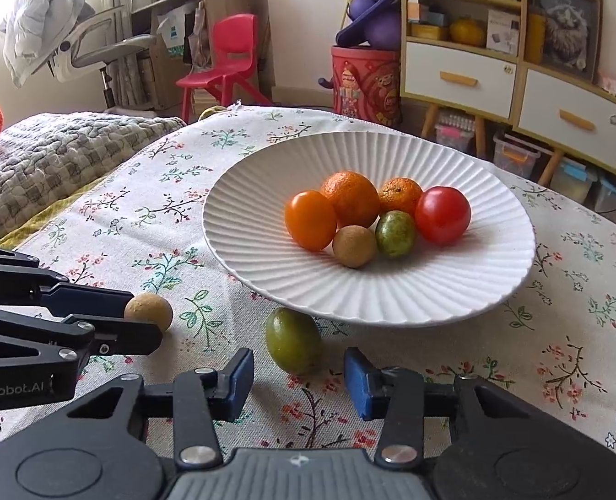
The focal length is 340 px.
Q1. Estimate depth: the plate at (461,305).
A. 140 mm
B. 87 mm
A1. A

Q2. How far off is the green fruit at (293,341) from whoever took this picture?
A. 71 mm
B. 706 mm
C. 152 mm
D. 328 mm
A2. C

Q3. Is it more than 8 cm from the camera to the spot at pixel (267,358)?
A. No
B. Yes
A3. B

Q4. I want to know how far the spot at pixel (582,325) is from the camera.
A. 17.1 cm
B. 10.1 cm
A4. A

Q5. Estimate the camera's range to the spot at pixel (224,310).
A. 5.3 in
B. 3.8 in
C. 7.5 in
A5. C

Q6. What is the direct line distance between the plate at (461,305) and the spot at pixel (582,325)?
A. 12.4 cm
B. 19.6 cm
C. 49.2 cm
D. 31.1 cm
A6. A

